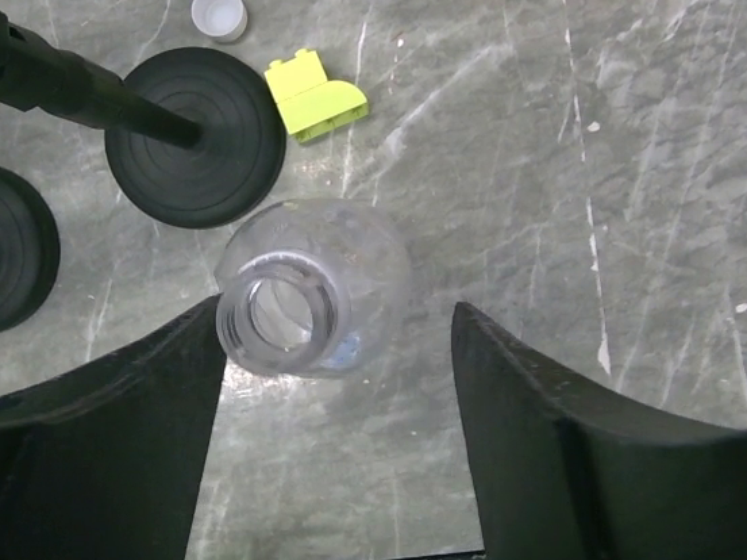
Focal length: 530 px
Does the right side of the frame lie nearer to the white cap located at column 219, row 12 than the left side does?
Answer: no
To keep a napkin apart from the white cap located at column 219, row 12, which side of the photo, left or right, should it be placed on?
Answer: right
Which would a tape measure from the camera show a bigger reading for, the white cap located at column 219, row 12 or the bottle located at column 308, row 303?
Answer: the white cap
